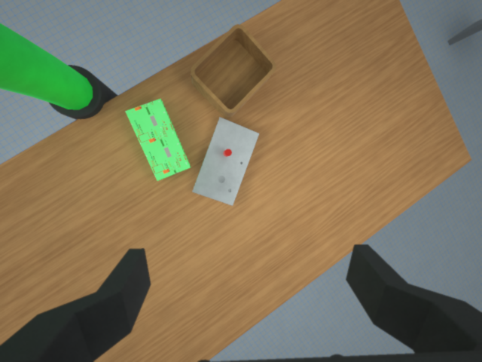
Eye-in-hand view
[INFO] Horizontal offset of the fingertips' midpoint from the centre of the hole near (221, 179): 2.8 cm
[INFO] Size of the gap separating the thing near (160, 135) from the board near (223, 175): 1.9 cm
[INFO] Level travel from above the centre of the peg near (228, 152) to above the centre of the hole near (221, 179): 5.3 cm
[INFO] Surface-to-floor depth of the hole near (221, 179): 0.6 cm
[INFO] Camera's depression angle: 79 deg
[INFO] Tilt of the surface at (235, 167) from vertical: 90 deg
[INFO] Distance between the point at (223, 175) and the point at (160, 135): 14.0 cm
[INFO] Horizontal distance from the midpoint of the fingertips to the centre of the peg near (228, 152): 7.9 cm
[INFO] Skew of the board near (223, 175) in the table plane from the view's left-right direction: 69 deg
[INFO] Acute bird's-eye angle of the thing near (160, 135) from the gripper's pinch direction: 68 deg
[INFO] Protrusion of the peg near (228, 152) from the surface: 3.2 cm
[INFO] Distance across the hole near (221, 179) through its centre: 1.4 cm
